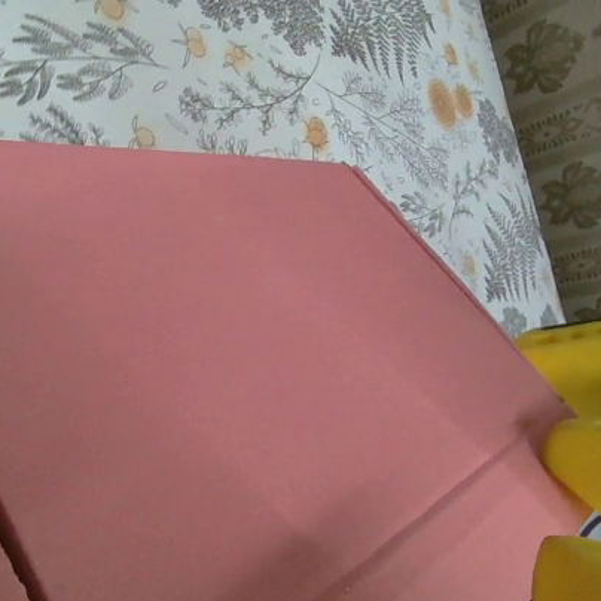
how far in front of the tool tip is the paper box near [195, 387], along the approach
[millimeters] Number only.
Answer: 38
